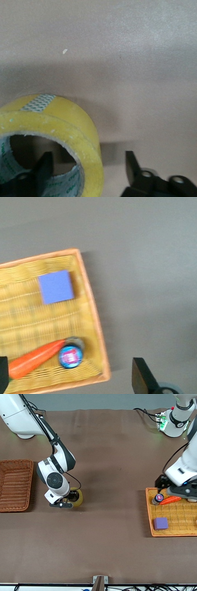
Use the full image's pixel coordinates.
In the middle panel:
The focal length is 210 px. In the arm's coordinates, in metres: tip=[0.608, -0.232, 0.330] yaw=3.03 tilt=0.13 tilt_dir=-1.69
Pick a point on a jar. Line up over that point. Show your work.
Jar: at (69, 357)
Spot straight below the gripper: (79, 323)
Error right in the image ≈ -0.018 m
Error up in the image ≈ -0.056 m
Image right, in the arm's axes = (cos(yaw), sin(yaw)) = (cos(3.03), sin(3.03)) = (-0.994, 0.111)
Image up, in the arm's axes = (-sin(yaw), cos(yaw)) = (-0.111, -0.994)
Move = error right × image right + error up × image up = -0.018 × (-0.994, 0.111) + (-0.056) × (-0.111, -0.994) = (0.024, 0.054) m
Goal = tip + move = (0.608, -0.232) + (0.024, 0.054) = (0.632, -0.178) m
Distance to move = √(0.024² + 0.054²) = 0.059 m
Already lined up (within 0.02 m)? 0.059 ≥ 0.02, so no
